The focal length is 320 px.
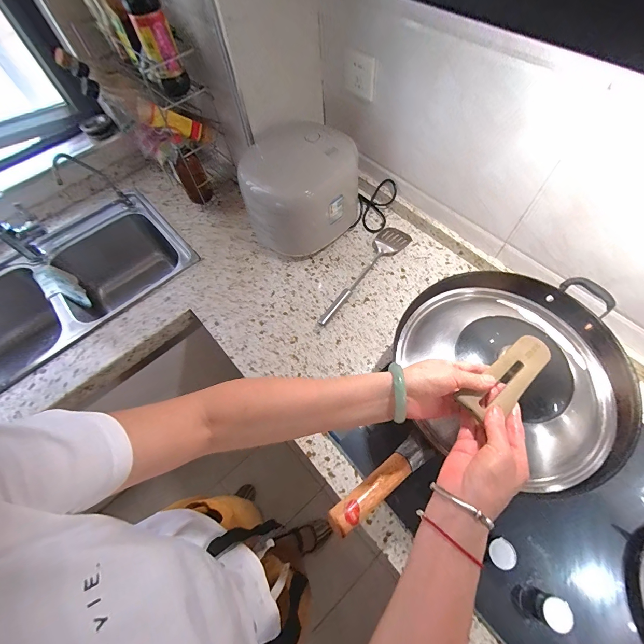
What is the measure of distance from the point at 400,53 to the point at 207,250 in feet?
2.018

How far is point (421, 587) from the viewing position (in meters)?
0.275

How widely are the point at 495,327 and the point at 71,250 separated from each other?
110.5cm

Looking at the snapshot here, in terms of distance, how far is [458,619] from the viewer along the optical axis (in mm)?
250

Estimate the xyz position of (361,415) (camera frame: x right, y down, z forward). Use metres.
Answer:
(0.044, 0.105, 0.352)

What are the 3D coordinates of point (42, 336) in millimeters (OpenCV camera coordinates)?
(-866, 46, 975)

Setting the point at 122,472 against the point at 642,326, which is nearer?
the point at 122,472

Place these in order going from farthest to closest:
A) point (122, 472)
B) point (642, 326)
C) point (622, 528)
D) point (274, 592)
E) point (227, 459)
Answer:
point (227, 459) → point (642, 326) → point (622, 528) → point (274, 592) → point (122, 472)

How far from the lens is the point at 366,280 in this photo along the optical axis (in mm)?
770

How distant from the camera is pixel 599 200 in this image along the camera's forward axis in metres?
0.503

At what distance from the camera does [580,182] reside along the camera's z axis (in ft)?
1.664

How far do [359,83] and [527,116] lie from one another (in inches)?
15.26

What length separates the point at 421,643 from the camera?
0.819 feet

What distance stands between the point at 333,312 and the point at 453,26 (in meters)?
0.536

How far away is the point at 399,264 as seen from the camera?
0.787 metres

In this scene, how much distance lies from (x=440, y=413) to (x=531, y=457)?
186 mm

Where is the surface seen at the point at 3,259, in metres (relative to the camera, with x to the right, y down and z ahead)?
(-0.866, -0.171, 0.858)

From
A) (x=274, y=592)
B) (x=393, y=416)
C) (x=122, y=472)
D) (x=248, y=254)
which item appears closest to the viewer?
(x=122, y=472)

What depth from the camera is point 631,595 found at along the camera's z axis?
1.522 ft

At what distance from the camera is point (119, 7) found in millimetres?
611

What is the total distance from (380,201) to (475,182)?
263mm

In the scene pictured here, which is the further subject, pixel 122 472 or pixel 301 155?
pixel 301 155

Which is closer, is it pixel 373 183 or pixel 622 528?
pixel 622 528
